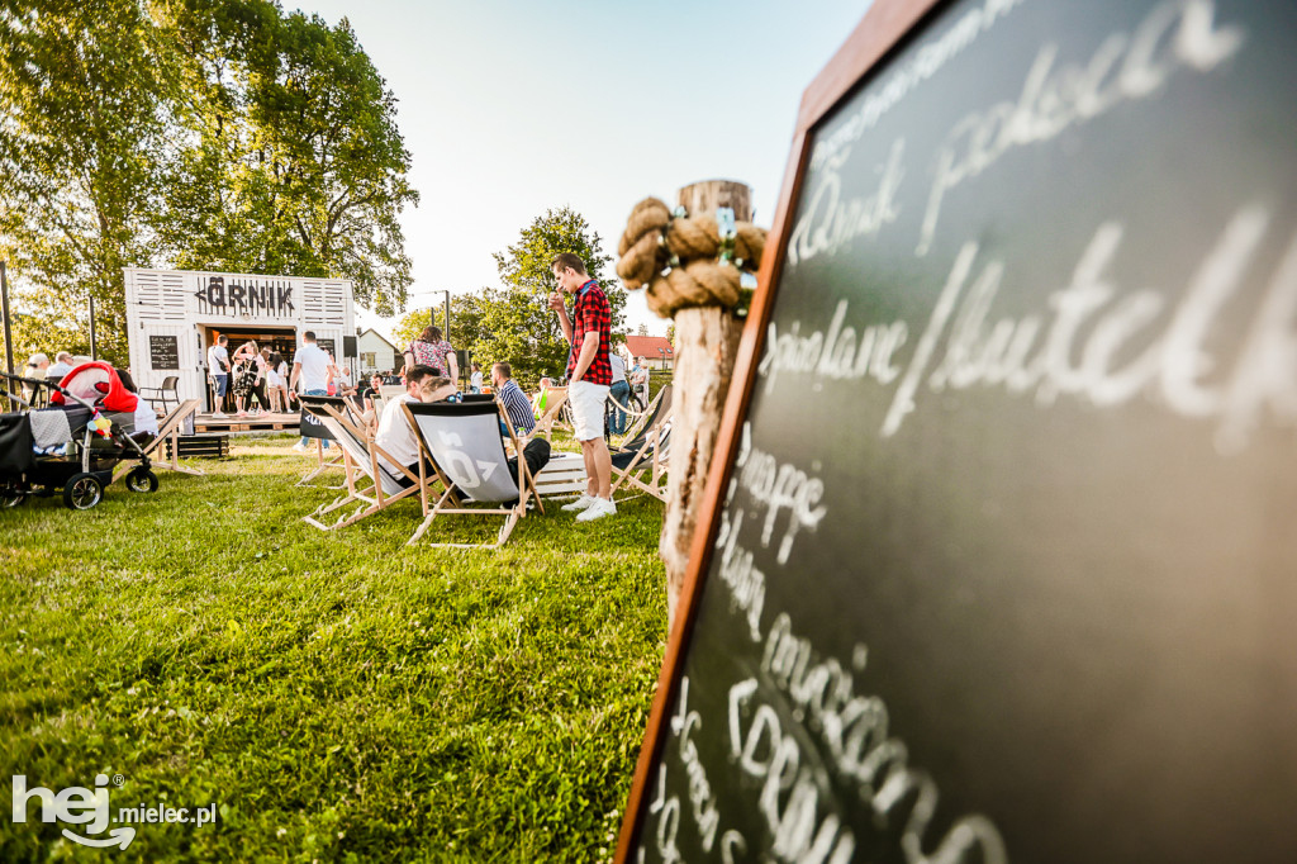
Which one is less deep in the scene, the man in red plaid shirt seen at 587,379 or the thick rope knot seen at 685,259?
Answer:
The thick rope knot.
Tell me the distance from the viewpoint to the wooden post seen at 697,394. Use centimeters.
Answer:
157.2 centimeters.
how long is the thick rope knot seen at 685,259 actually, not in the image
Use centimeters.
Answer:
32.6 centimeters.
